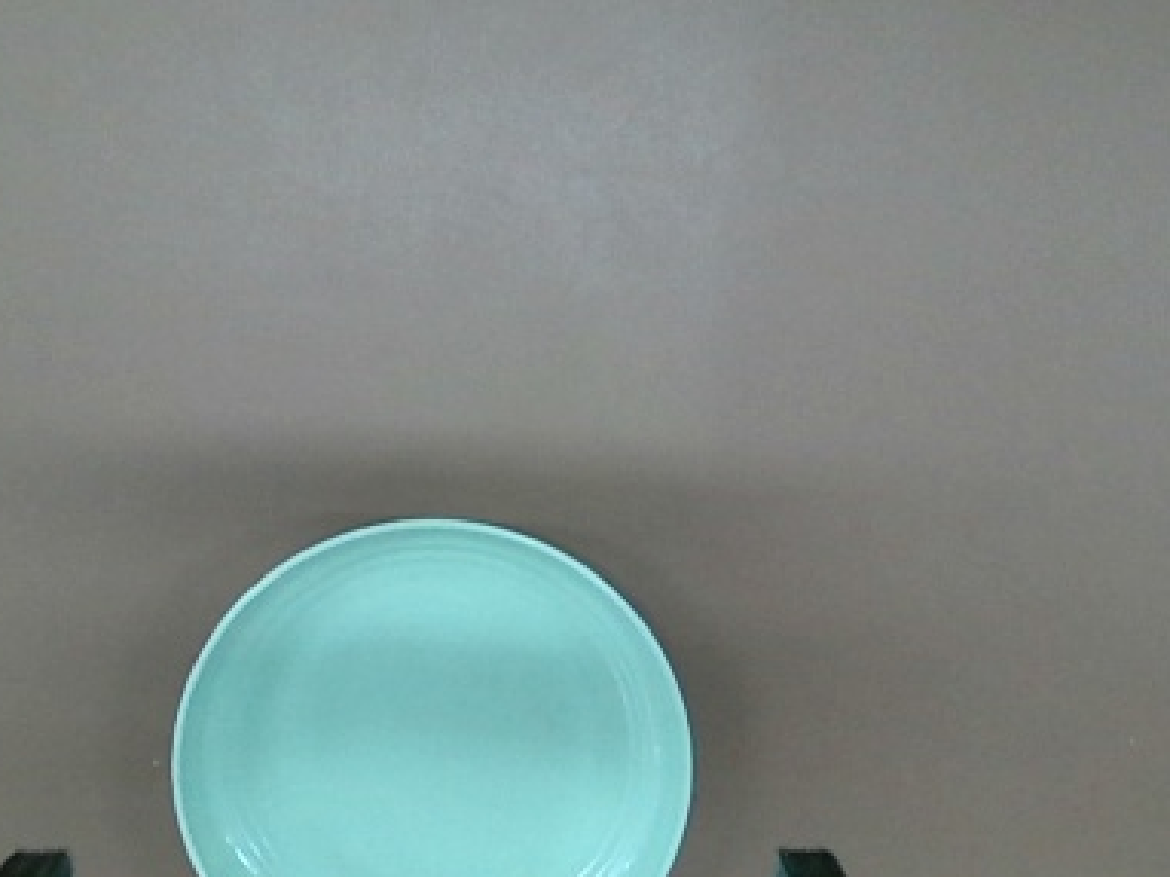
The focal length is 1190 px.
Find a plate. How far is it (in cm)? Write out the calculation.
Pixel: (435, 768)
Opposite edges: (174, 793), (688, 741)
Span in the image = √((688 − 174)² + (793 − 741)²) = 517 px
Actual span ≈ 19.7 cm
Depth = focal length × actual span / span in the image = 1190 × 19.7 / 517 = 45.3 cm
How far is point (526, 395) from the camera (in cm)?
46.1
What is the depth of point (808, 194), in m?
0.453
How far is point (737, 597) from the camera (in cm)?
47.0
